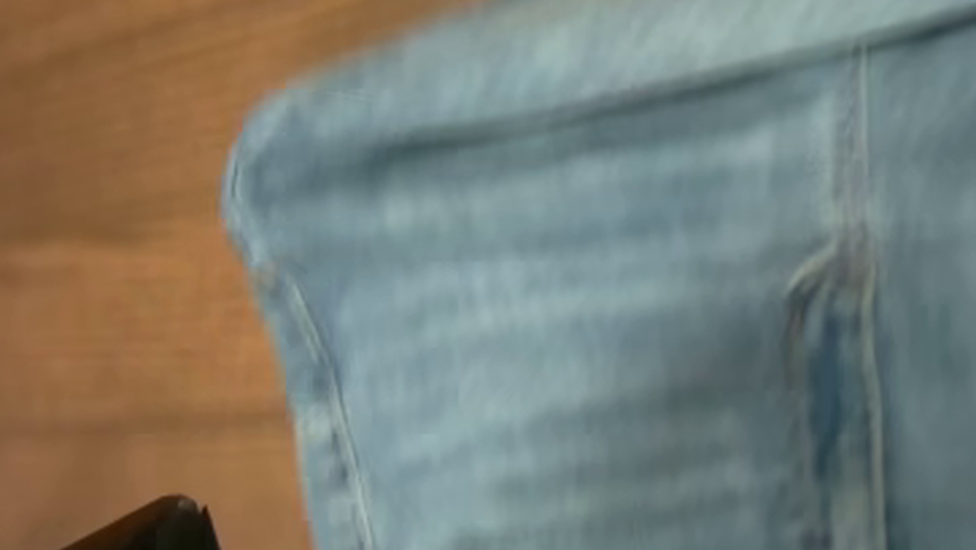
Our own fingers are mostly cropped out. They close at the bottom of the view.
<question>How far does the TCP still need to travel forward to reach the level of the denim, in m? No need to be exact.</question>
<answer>In the pointing direction, the distance still to close between the jaws and the denim is 0.22 m.</answer>
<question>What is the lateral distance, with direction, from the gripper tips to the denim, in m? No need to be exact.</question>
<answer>The lateral offset of the denim from the gripper fingertips is 0.10 m right.</answer>
